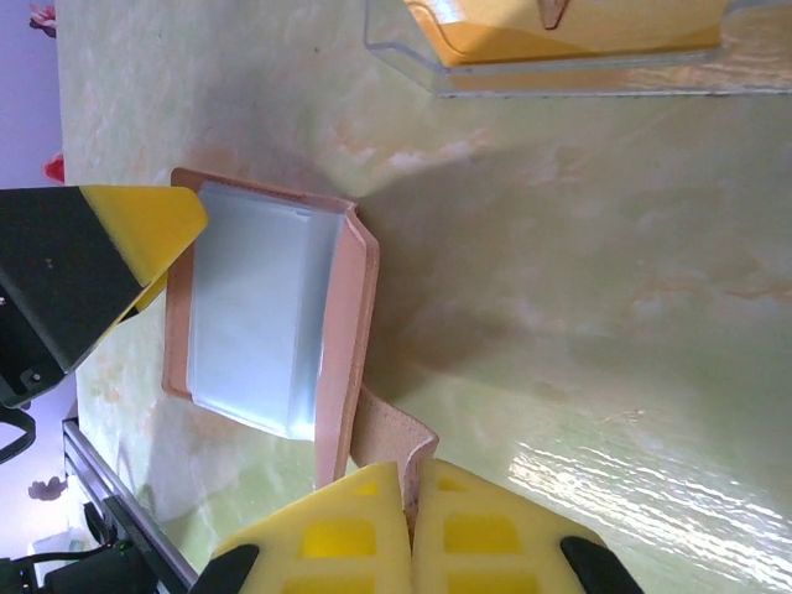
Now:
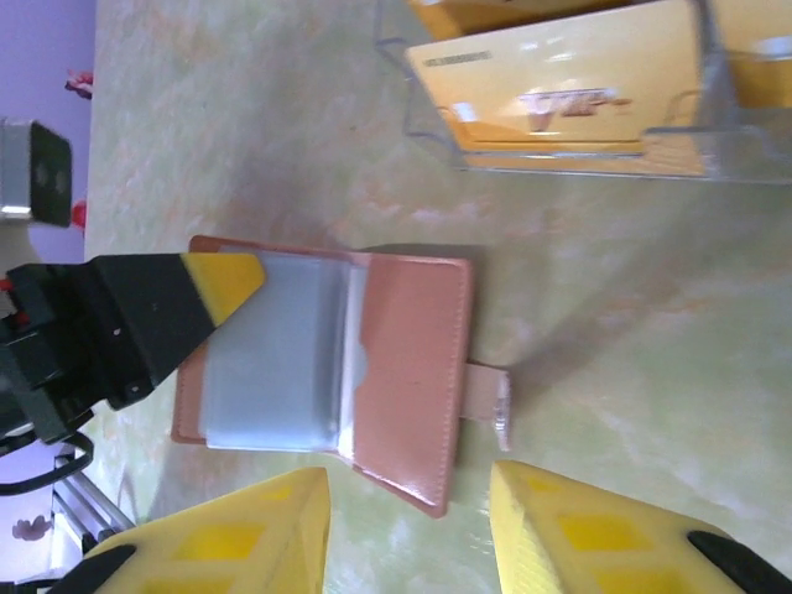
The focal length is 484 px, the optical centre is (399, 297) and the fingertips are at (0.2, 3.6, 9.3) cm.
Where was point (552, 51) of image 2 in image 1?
out of view
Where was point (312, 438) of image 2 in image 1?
[291, 421]
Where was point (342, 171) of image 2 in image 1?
[306, 107]
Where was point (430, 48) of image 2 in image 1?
out of view
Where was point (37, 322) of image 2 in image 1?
out of view
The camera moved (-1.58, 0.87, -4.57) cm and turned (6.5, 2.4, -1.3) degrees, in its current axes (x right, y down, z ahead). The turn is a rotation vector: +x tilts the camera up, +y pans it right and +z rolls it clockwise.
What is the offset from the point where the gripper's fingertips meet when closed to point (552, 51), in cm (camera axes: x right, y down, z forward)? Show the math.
Same point in image 1: out of view, so can't triangulate
Depth ~ 13.0 cm
Right of the camera = (x - centre x) * depth / focal length = (552 - 399) * 13.0 / 484 = 4.1 cm
Down from the camera = (y - centre y) * depth / focal length = (51 - 297) * 13.0 / 484 = -6.6 cm
Offset = (right, down, depth) - fingertips = (4.1, -6.6, 13.0) - (0.2, 3.6, 9.3) = (3.9, -10.2, 3.7) cm
If I closed now, would that point be between the fingertips? no
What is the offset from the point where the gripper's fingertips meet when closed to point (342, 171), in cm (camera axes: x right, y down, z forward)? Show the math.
Same point in image 1: (306, 107)
Lens distortion: small
With the camera's turn undone = (306, 107) rotated by (-6.5, -2.4, 1.3) degrees = (292, 164)
Shift in x = 292 - 342 = -50 px
Pixels from centre = 292 - 399 = -107 px
Depth = (focal length * move right - pixels from centre * move ahead) / shift = (484 * (-1.58) - (-107) * (-4.57)) / (-50) = (-764.72 - 488.99) / (-50) = -1253.71 / (-50) = 25.1 cm
Right of the camera = (x - centre x) * depth / focal length = (342 - 399) * 25.1 / 484 = -3.0 cm
Down from the camera = (y - centre y) * depth / focal length = (171 - 297) * 25.1 / 484 = -6.5 cm
Offset = (right, down, depth) - fingertips = (-3.0, -6.5, 25.1) - (0.2, 3.6, 9.3) = (-3.2, -10.1, 15.8) cm
If I closed now, would that point be between the fingertips? no
